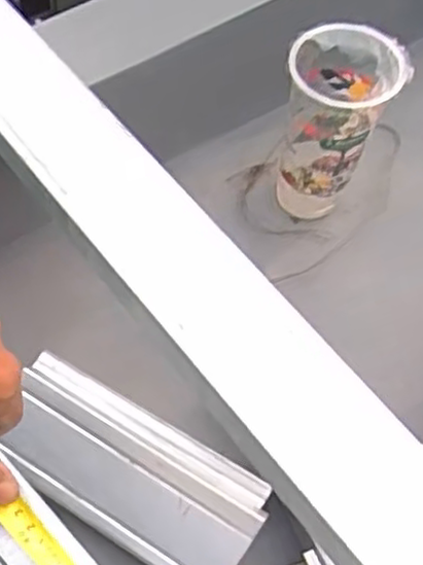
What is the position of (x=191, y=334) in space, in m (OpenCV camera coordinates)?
(-0.013, 0.033, 0.469)

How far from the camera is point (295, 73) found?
64.6cm

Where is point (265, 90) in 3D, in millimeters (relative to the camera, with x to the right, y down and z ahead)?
(49, -183, 771)

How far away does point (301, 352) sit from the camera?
18.43 inches

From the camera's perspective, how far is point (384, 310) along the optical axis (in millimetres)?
753

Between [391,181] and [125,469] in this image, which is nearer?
[125,469]

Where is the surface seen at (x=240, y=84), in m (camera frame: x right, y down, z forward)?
(0.024, -0.182, 0.746)

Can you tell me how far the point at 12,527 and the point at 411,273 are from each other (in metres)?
0.52

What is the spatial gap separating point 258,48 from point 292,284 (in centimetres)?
21.4

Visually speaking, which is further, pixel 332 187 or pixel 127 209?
pixel 332 187

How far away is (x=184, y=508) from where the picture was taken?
521 millimetres

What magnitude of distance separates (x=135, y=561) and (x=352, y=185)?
41.8cm

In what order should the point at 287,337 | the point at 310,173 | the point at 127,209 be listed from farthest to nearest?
the point at 310,173 > the point at 127,209 > the point at 287,337

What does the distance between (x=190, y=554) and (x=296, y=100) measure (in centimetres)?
40.9

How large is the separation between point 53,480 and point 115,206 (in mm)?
211

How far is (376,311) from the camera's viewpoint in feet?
2.46

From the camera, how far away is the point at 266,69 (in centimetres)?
74.8

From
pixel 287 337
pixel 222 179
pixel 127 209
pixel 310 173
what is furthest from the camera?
pixel 222 179

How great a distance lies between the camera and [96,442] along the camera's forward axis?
0.54 m

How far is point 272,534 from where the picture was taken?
1.793 ft

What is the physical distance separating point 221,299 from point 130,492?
0.17m

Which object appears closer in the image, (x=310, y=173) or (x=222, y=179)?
(x=310, y=173)

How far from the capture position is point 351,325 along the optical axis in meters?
0.73
